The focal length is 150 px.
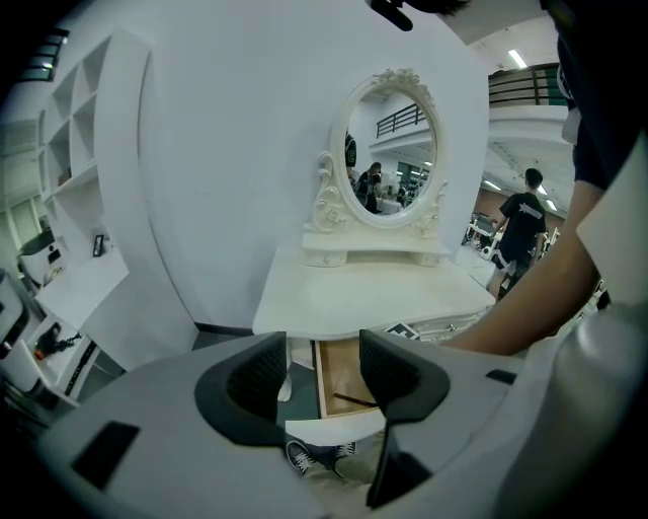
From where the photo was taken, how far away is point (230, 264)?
2.390 ft

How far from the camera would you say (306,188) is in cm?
60.1

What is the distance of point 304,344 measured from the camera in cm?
39.0

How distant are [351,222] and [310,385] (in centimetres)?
116.8

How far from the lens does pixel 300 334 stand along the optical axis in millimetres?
367

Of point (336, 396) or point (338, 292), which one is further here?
point (338, 292)

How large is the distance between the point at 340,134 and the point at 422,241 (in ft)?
2.136

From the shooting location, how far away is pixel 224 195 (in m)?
0.565

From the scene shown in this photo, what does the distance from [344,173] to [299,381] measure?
53.15 inches

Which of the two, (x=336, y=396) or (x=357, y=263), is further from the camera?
(x=357, y=263)

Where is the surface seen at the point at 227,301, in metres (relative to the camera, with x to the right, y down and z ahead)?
(-0.617, 0.275, 0.849)

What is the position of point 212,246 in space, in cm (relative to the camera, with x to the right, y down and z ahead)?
(-57.0, -5.6, 66.7)

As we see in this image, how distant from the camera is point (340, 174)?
0.555m

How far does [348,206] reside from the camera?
622 millimetres

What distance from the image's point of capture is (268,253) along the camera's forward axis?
72.9 centimetres

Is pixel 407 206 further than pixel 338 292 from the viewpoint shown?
Yes

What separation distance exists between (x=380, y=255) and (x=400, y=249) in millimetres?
116

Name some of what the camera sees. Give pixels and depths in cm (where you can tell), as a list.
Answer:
- open drawer [339, 377]: 38.4 cm
- oval mirror [390, 152]
